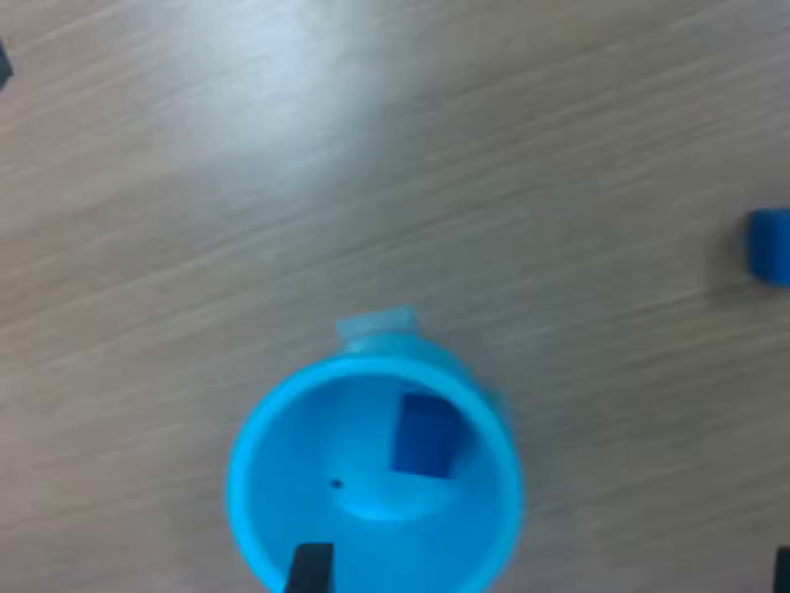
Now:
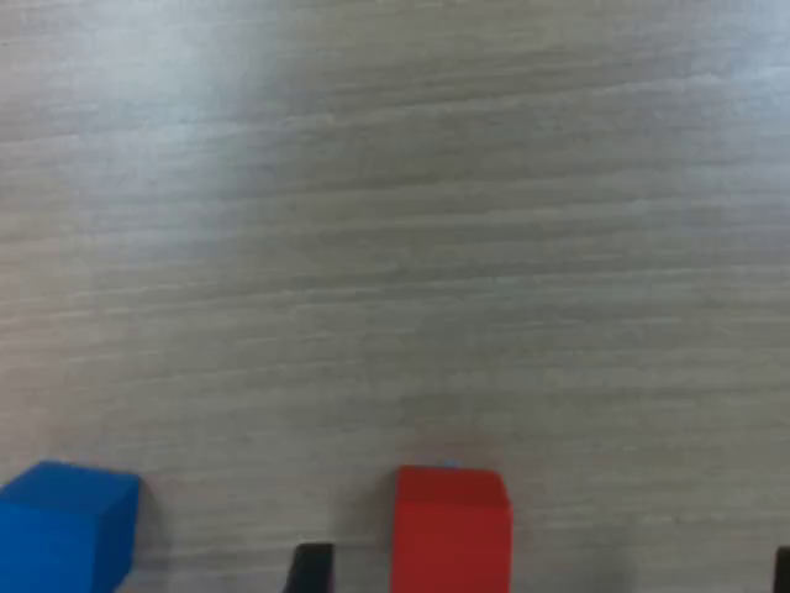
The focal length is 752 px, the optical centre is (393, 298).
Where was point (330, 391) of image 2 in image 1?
out of view
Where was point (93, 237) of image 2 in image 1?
[763, 61]
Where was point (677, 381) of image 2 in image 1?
out of view
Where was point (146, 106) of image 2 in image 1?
out of view
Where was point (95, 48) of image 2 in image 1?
out of view
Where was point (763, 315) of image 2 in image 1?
out of view
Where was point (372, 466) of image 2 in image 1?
out of view
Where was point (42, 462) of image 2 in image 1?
[748, 213]
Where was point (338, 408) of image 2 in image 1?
out of view
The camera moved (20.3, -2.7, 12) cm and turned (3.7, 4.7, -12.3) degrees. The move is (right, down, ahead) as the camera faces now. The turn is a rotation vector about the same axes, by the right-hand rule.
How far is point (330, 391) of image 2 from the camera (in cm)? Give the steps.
Match in image 1: out of view, so can't triangulate
Estimated depth ~ 18.6 cm
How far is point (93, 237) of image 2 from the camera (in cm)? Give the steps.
Match in image 1: (763, 61)
Lens distortion: small
Without the rotation = (763, 61) rotated by (-3.7, -4.7, 12.3) degrees = (719, 194)
Disparity in x = 719 - 93 = 626 px
Pixels from centre = 719 - 393 = 326 px
Depth = (focal length * move right - pixels from centre * move ahead) / disparity = (752 * 20.3 - 326 * 12) / 626 = (15265.6 - 3912) / 626 = 11353.6 / 626 = 18.1 cm
